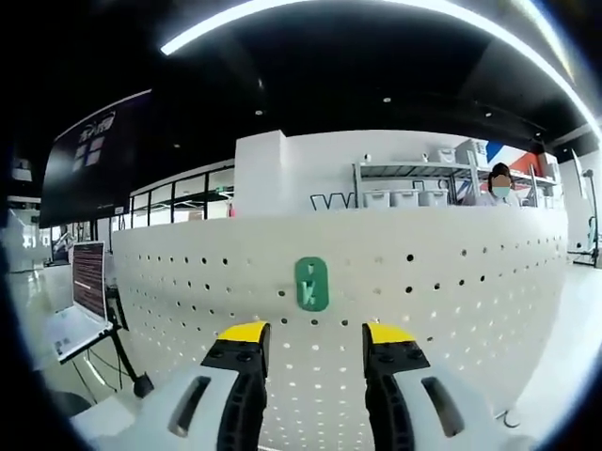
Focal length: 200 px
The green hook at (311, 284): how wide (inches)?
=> 0.9 in
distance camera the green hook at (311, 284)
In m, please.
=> 0.149 m
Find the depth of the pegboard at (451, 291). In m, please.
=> 0.131 m
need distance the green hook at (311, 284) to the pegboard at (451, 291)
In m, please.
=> 0.119 m
